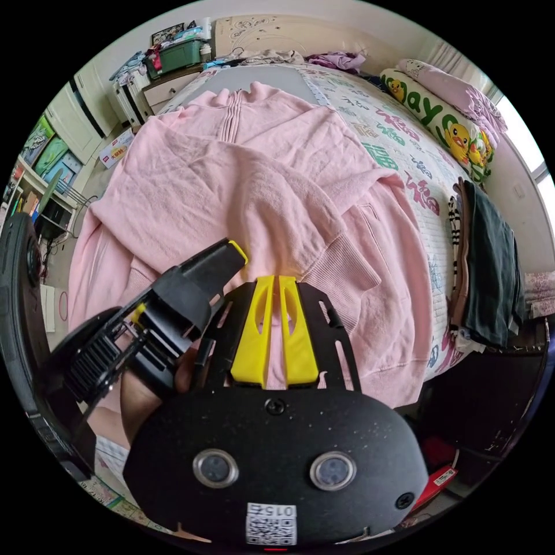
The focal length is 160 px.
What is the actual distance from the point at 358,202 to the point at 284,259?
0.533 feet

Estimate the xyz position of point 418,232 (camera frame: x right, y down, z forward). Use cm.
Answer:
(26.9, -9.8, 23.9)

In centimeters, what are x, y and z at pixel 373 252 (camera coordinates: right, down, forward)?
(13.2, -4.4, 20.6)

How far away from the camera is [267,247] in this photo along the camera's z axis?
18.8cm

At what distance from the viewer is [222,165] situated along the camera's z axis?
0.213 meters

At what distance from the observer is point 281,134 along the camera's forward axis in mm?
250

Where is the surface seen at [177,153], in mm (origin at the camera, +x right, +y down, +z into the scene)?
(-206, -263, 232)

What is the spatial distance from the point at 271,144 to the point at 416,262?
1.119ft

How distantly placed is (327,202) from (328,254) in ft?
0.221

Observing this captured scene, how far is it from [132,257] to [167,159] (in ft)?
0.718

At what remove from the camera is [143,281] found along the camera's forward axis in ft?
0.585

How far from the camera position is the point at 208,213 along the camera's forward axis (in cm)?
20.2

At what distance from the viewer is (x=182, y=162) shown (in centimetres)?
22.4

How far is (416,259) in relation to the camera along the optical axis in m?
0.232

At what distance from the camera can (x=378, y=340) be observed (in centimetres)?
18.4

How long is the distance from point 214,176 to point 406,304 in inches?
14.03

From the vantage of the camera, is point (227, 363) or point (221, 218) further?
point (221, 218)

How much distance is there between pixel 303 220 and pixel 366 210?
0.415 feet

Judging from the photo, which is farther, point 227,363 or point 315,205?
point 315,205

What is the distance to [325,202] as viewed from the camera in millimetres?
187
